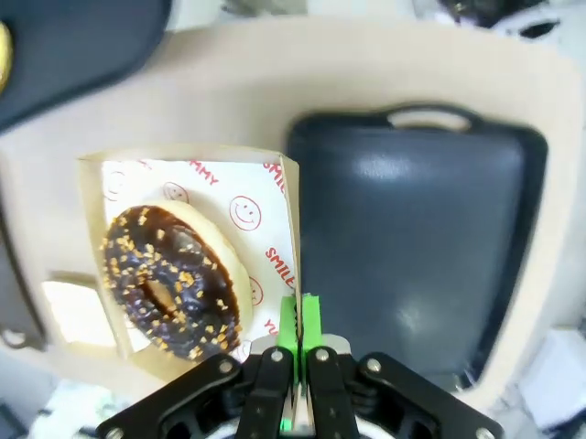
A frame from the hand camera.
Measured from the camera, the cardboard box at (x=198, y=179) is 0.145 metres away.
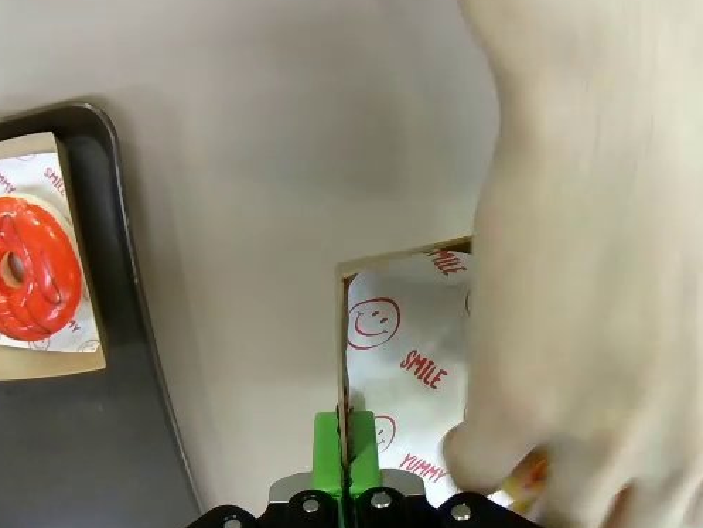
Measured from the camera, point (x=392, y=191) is 0.310 metres away.
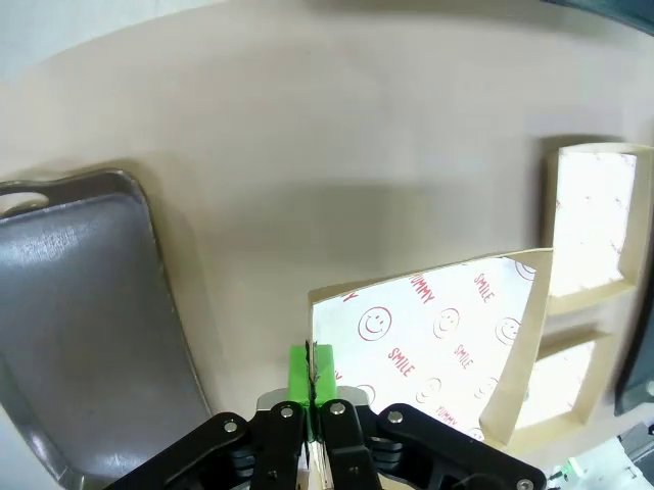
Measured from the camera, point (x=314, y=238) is 0.277 metres away.
